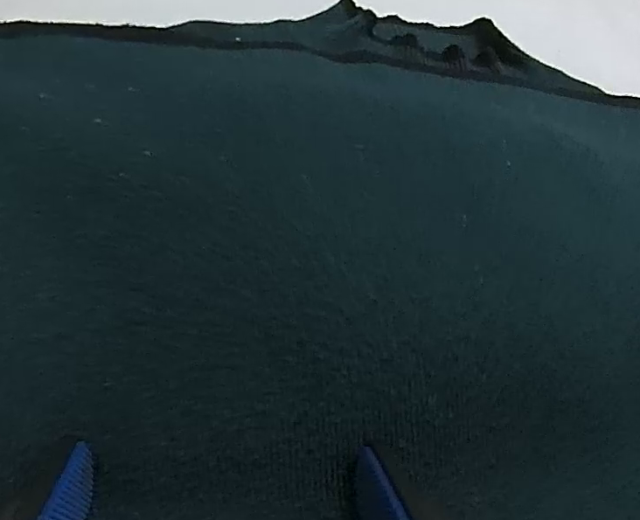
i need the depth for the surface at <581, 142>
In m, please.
Looks like 0.231 metres.
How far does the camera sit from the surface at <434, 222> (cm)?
Roughly 16.9 centimetres.
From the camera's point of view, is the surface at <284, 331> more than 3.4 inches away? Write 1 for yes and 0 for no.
1
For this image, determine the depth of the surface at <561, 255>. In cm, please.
It's 17.6 centimetres away.
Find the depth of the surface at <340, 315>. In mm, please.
The depth is 139 millimetres.
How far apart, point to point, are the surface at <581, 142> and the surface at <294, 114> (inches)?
Just about 5.6 inches.
